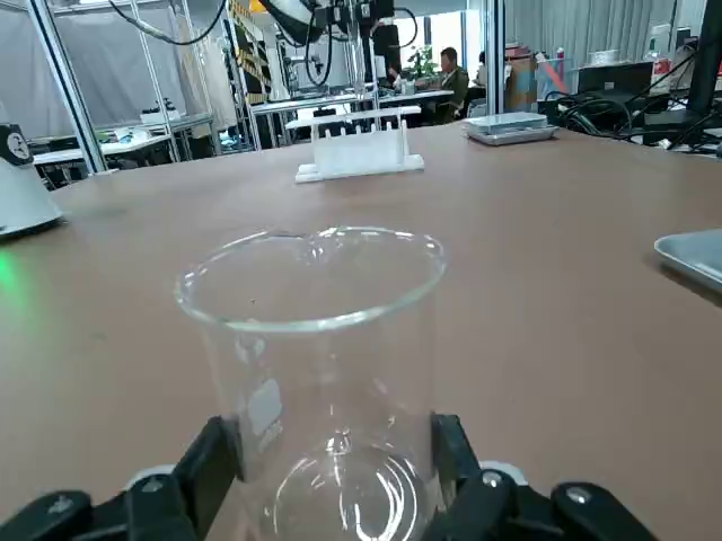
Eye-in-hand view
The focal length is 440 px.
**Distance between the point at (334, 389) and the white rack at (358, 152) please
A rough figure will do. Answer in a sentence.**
That's roughly 64 cm.

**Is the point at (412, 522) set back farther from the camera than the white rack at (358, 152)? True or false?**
false

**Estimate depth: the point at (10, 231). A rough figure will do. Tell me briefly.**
Depth: 61 cm.

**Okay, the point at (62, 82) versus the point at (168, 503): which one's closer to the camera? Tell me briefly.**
Going with the point at (168, 503).

